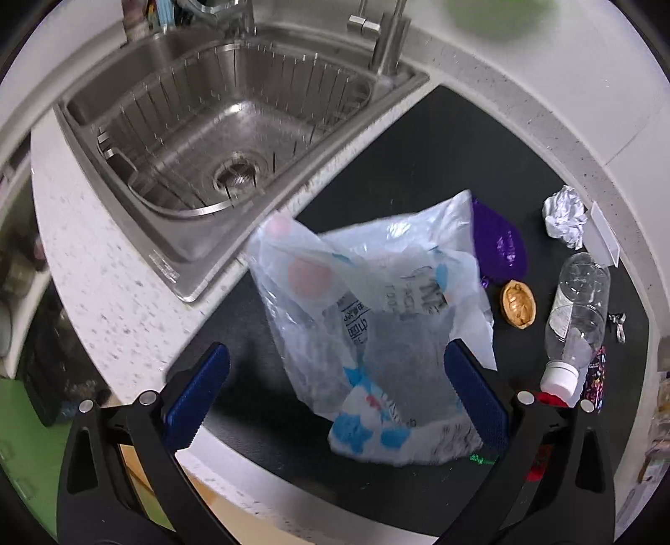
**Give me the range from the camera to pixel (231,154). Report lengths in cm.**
37.5 cm

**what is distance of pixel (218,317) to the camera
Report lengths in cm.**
14.3 cm

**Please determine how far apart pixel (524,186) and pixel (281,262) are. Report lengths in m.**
0.276 m

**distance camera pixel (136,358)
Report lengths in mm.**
127 mm

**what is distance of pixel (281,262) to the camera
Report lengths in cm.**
11.4 cm

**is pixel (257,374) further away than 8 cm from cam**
yes

